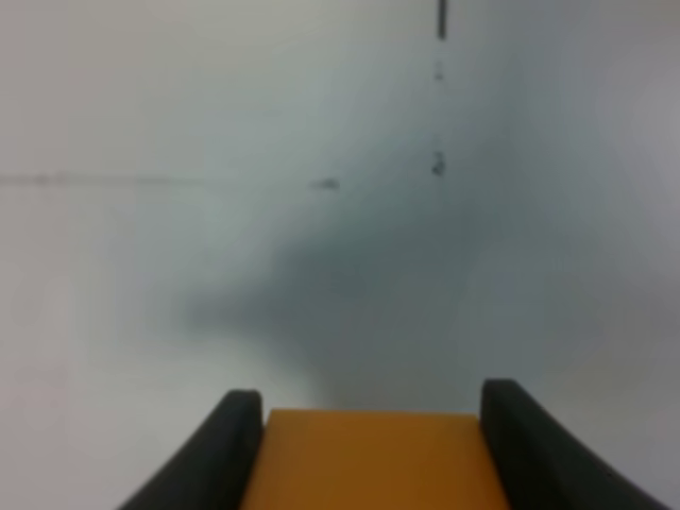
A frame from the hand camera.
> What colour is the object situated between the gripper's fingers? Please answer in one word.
Orange
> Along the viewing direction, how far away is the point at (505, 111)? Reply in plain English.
160 millimetres, roughly.
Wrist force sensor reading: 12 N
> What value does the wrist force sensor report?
The wrist force sensor reports 12 N.
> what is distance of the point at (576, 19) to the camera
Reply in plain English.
The point at (576, 19) sits about 157 millimetres away.
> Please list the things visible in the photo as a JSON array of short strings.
["two dark gripper fingers", "orange object", "pale grey surface", "dark marks on the surface", "shadow"]
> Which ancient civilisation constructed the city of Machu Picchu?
The Inca civilisation.
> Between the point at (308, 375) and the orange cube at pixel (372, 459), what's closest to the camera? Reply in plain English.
Looks like the orange cube at pixel (372, 459).
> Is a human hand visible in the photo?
No, none is visible.
